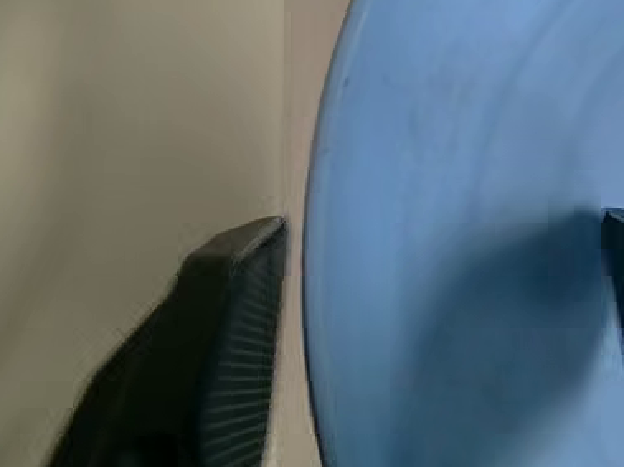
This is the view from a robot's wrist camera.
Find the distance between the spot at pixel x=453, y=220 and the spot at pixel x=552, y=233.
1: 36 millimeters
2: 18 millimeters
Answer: 2
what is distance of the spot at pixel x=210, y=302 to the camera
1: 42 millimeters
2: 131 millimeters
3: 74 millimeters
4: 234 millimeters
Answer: 3
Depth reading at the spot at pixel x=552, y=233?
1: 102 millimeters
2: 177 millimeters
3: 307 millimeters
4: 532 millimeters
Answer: 1
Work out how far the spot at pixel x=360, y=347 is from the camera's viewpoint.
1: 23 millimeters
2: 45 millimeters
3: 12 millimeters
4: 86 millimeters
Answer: 4
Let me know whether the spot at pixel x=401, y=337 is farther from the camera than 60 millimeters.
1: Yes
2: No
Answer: 1
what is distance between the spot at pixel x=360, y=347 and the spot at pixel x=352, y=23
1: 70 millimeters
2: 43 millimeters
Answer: 2
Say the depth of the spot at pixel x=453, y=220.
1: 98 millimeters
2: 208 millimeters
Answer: 1
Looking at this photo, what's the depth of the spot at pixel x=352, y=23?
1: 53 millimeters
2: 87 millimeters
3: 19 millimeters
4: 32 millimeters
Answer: 2
